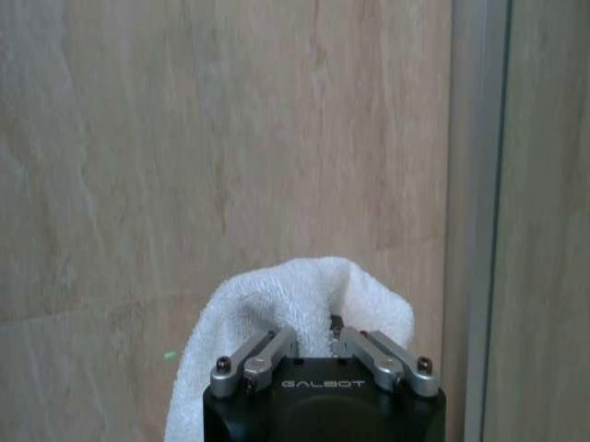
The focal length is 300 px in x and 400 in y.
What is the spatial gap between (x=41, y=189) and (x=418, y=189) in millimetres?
402

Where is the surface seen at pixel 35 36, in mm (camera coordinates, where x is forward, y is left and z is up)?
(273, 247, 133)

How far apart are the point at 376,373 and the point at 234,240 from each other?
0.227 m

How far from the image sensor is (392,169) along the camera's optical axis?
34.5 centimetres

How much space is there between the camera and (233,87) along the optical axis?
1.009 ft

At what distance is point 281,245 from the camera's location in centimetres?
33.6

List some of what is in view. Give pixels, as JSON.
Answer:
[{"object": "towel", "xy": [304, 305]}]

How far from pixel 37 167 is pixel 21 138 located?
0.023 meters

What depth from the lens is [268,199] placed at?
12.96 inches

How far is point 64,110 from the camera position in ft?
0.941

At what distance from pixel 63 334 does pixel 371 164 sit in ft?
1.207

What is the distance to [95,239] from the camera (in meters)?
0.312

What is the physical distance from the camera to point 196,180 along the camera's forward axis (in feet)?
1.038

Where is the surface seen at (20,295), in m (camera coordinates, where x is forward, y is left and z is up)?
(0.306, 0.293, -0.052)

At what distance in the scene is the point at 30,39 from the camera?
0.273 meters

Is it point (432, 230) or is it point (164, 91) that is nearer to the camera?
point (164, 91)

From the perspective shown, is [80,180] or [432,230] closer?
[80,180]
